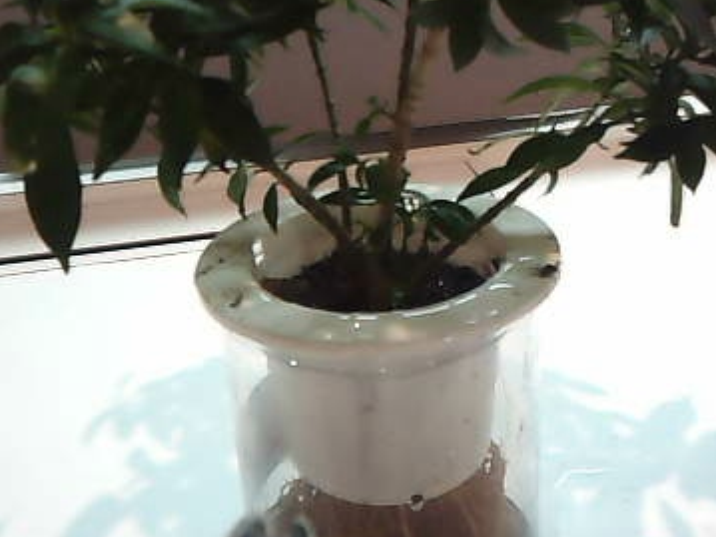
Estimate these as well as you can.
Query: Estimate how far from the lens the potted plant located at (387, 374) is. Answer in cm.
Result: 24.5
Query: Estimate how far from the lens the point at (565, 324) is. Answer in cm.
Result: 49.8
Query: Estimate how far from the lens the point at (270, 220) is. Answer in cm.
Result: 29.3
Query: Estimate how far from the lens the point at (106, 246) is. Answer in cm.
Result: 63.2
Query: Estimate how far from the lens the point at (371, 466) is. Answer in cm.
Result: 26.9
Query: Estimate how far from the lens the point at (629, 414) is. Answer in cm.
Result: 42.2
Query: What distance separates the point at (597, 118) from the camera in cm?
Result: 25.4
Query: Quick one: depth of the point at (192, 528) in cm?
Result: 37.8
